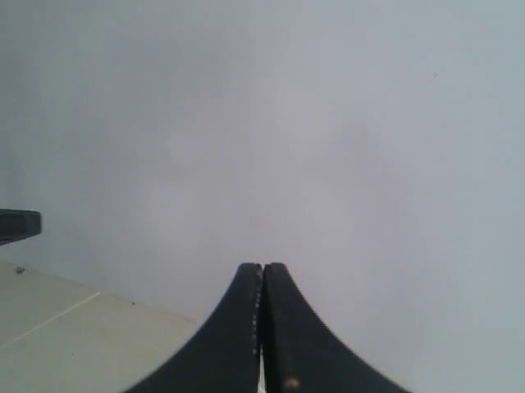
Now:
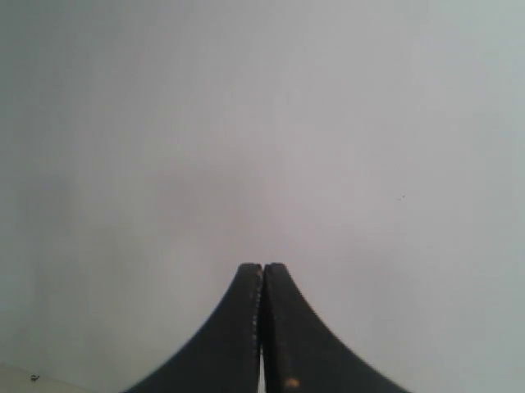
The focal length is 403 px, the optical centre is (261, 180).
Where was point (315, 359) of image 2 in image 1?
on the gripper
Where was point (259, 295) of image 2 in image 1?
on the gripper
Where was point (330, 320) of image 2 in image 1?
[327, 229]
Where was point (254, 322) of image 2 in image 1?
on the gripper
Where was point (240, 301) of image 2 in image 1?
on the gripper
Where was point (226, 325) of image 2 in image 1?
on the gripper
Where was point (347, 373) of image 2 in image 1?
on the gripper
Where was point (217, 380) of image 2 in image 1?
on the gripper
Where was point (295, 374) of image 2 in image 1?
on the gripper
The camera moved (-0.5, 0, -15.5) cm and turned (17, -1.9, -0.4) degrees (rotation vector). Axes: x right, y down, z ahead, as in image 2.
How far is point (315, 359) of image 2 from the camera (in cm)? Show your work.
In image 1: it moves with the camera, so can't triangulate
Estimated depth ≈ 7.0 cm
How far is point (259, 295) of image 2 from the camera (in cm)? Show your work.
In image 1: it moves with the camera, so can't triangulate
Estimated depth ≈ 9.7 cm
